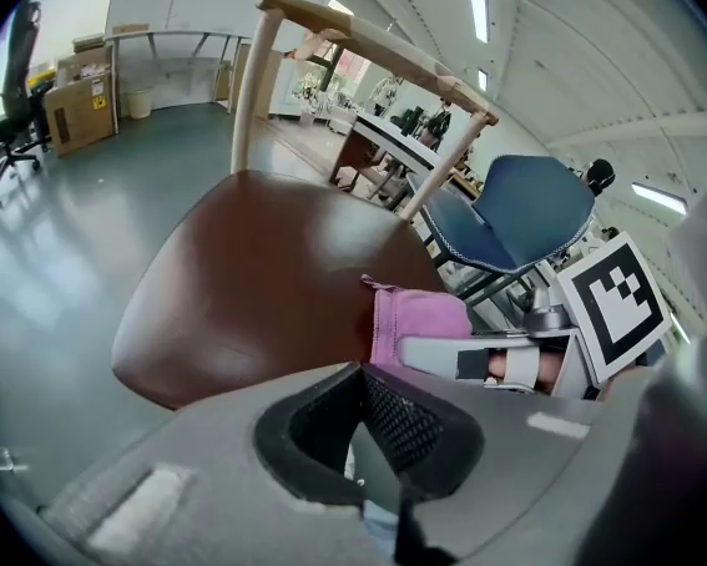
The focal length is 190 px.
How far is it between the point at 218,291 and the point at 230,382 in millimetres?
80

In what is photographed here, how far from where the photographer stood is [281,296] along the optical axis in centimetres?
17.8

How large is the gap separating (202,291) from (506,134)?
20.296 feet

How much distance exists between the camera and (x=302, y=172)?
42.82 inches

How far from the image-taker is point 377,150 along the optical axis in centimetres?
120.1

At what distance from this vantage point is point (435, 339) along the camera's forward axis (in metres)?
0.127

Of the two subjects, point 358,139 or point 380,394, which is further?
point 358,139

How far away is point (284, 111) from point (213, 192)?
3164mm

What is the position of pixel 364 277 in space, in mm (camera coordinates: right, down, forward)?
(14, -7, 231)

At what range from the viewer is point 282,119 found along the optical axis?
7.058 ft

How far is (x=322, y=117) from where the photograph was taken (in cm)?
263.7

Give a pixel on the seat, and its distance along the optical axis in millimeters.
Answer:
(254, 283), 172 millimeters

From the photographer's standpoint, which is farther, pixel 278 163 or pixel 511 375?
pixel 278 163

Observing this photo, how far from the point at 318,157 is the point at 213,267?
6.299 ft

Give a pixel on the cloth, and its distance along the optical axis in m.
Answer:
(409, 319), 0.164 m

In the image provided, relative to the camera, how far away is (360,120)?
81.8cm

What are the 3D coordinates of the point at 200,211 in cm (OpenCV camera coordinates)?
(-18.6, -8.5, 18.3)

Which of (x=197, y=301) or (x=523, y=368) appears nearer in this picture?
(x=523, y=368)

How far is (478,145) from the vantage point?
368.3 centimetres
